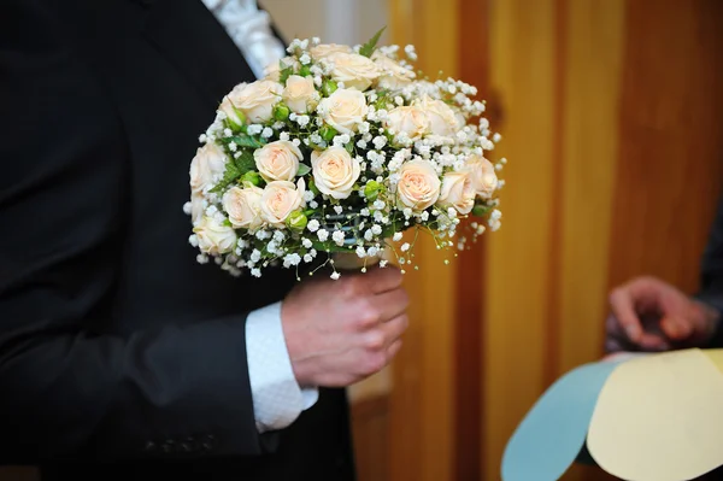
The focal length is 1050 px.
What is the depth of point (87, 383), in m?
0.848
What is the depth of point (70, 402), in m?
0.845
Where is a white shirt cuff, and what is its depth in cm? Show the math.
Position in the image: (272, 373)
Edges: (260, 309), (284, 427)
Span in pixels = √((284 − 260)² + (427 − 309)²) = 120 px
Actual span ≈ 10.3 cm
Depth = focal length × actual span / span in pixels = 1050 × 10.3 / 120 = 90.1 cm
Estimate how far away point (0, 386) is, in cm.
83.4
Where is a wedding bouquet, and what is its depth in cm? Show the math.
Position in the image: (341, 162)
Edges: (192, 191), (498, 135)
Span in pixels = √((498 − 192)² + (191 − 135)²) = 311 px
Actual span ≈ 24.8 cm
Depth = focal length × actual span / span in pixels = 1050 × 24.8 / 311 = 83.7 cm
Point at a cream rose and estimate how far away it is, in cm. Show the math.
Position in the image: (335, 171)
Edges: (323, 151), (348, 195)
Span in pixels = √((348 − 323)² + (195 − 151)²) = 51 px
Actual span ≈ 3.9 cm
Depth = focal length × actual span / span in pixels = 1050 × 3.9 / 51 = 80.3 cm
